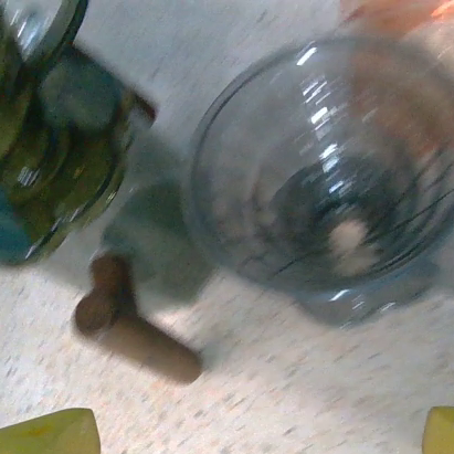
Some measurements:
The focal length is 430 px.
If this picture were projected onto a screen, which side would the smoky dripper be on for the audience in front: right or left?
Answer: Right
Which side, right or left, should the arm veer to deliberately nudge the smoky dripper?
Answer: Right
